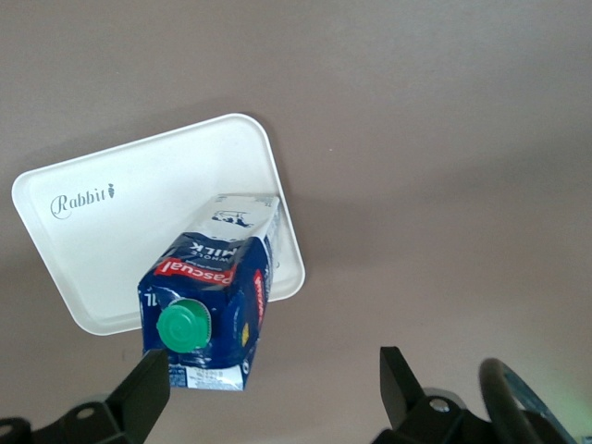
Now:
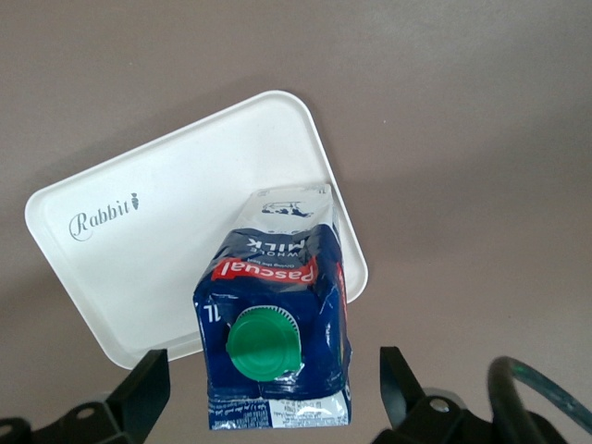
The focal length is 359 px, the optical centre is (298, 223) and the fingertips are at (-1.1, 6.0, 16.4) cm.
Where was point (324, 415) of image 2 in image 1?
[224, 382]
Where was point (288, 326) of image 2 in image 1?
[202, 316]
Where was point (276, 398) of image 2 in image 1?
[189, 365]
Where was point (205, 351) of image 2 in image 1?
[143, 327]
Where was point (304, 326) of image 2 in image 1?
[214, 316]
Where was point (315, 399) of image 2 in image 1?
[218, 369]
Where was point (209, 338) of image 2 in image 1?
[147, 318]
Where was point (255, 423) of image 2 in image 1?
[175, 382]
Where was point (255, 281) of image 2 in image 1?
[186, 279]
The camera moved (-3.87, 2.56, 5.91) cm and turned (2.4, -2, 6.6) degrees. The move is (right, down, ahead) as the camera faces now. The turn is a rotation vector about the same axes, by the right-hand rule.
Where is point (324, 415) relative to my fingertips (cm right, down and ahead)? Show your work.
Same point in image 1: (224, 382)
Lens distortion: small
Corrected for the turn = (224, 382) rotated by (-2.4, 2, -6.6) degrees = (255, 406)
Shift in x = 255 - 324 = -69 px
Pixels from centre = 255 - 298 = -43 px
Depth = (focal length * move right - pixels from centre * move ahead) / shift = (359 * (-3.87) - (-43) * 5.91) / (-69) = (-1389.33 - (-254.13)) / (-69) = -1135.2 / (-69) = 16.5 cm
Right of the camera = (x - centre x) * depth / focal length = (324 - 298) * 16.5 / 359 = 1.2 cm
Down from the camera = (y - centre y) * depth / focal length = (415 - 223) * 16.5 / 359 = 8.8 cm
Offset = (right, down, depth) - fingertips = (1.2, 8.8, 16.5) - (-1.1, 6.0, 16.4) = (2.3, 2.8, 0.1) cm
Between the fingers? no
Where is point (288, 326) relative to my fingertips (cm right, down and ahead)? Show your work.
Same point in image 1: (202, 316)
Lens distortion: small
Corrected for the turn = (202, 316) rotated by (-2.4, 2, -6.6) degrees = (226, 341)
Shift in x = 226 - 288 = -62 px
Pixels from centre = 226 - 298 = -72 px
Depth = (focal length * move right - pixels from centre * move ahead) / shift = (359 * (-3.87) - (-72) * 5.91) / (-62) = (-1389.33 - (-425.52)) / (-62) = -963.81 / (-62) = 15.5 cm
Right of the camera = (x - centre x) * depth / focal length = (288 - 298) * 15.5 / 359 = -0.4 cm
Down from the camera = (y - centre y) * depth / focal length = (326 - 223) * 15.5 / 359 = 4.4 cm
Offset = (right, down, depth) - fingertips = (-0.4, 4.4, 15.5) - (-1.1, 6.0, 16.4) = (0.7, -1.6, -0.9) cm
Between the fingers? maybe
